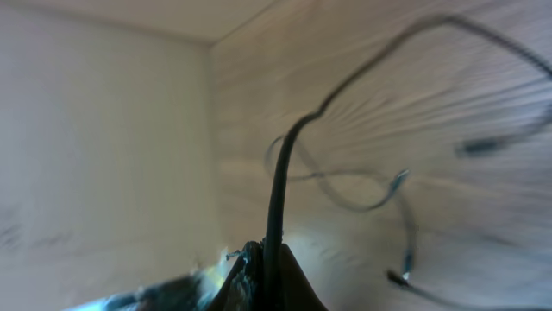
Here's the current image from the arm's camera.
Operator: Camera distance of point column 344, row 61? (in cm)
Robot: Roughly 49.7 centimeters.
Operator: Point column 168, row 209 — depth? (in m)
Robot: Roughly 0.866 meters.
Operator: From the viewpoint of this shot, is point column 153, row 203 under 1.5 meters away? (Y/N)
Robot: Y.
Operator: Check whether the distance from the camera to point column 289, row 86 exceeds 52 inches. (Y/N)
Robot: N.
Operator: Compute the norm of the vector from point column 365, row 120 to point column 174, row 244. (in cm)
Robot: Roughly 70.3 centimeters.
